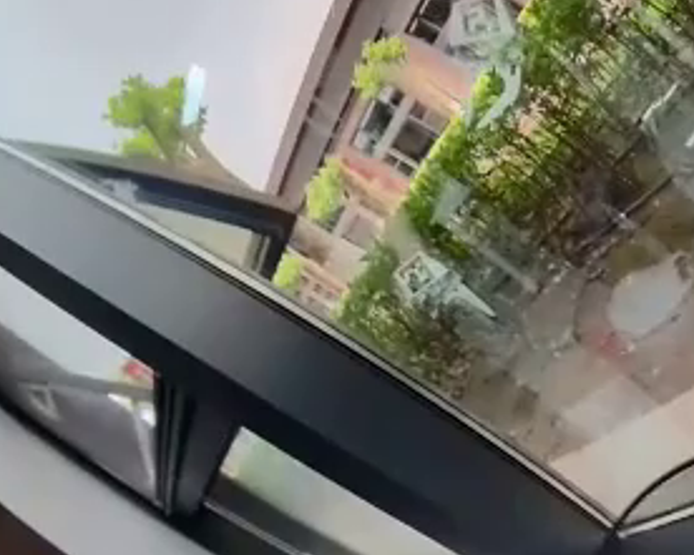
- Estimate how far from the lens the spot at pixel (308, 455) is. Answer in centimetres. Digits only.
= 35.0
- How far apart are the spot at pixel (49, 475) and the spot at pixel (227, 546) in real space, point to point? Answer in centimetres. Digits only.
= 55.0
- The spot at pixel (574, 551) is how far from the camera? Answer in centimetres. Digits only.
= 36.5
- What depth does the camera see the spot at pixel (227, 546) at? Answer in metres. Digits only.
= 0.818
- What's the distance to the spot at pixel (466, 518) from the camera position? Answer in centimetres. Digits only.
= 33.3
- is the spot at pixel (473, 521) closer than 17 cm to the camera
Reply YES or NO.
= NO
